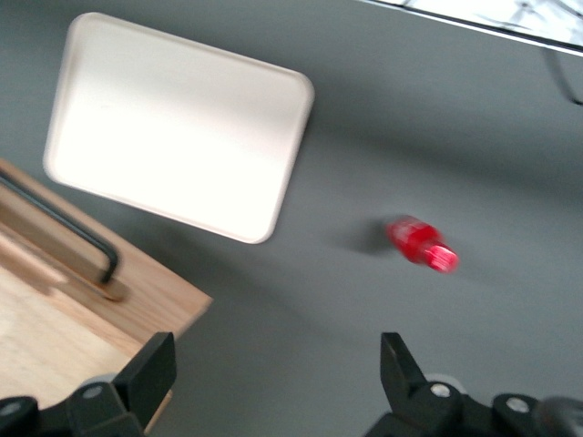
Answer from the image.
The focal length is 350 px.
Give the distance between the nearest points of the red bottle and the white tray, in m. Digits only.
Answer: 0.16
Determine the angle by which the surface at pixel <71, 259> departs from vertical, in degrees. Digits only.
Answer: 10
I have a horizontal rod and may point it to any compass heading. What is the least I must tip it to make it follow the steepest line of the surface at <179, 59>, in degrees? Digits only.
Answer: 0
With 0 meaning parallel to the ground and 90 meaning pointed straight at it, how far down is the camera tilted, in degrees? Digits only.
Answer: 82
